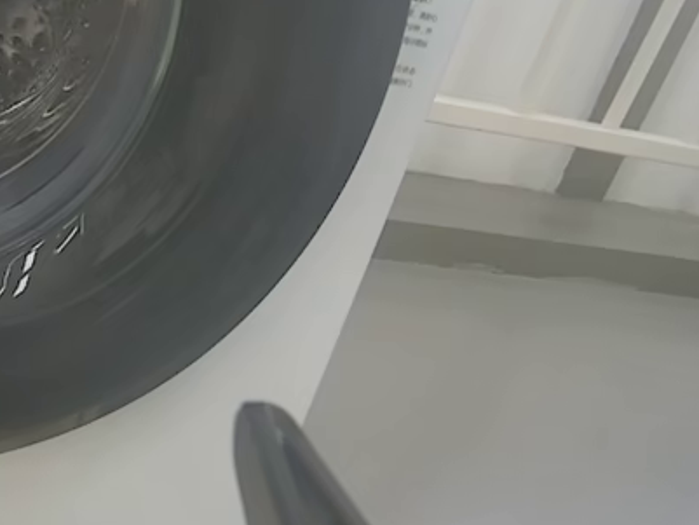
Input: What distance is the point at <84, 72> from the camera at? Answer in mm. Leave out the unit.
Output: 379
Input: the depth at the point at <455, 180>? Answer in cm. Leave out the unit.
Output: 159.3
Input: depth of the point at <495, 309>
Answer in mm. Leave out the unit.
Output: 1342
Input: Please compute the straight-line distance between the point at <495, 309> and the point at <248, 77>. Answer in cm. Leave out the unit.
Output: 102.0
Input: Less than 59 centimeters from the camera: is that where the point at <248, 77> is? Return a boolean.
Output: True
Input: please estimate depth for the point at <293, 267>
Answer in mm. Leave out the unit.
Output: 461
